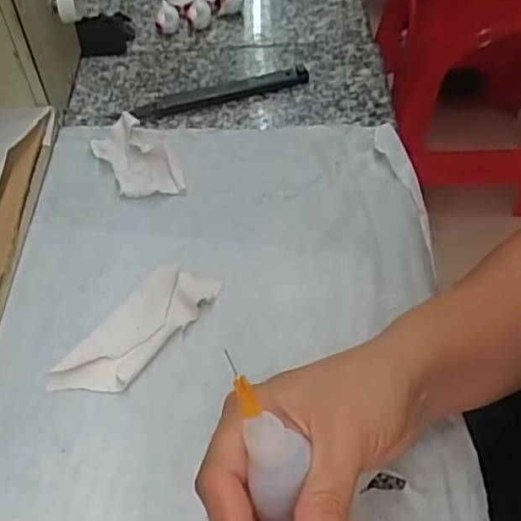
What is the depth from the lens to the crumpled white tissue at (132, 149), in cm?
42.2
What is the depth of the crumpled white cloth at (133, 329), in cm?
34.4
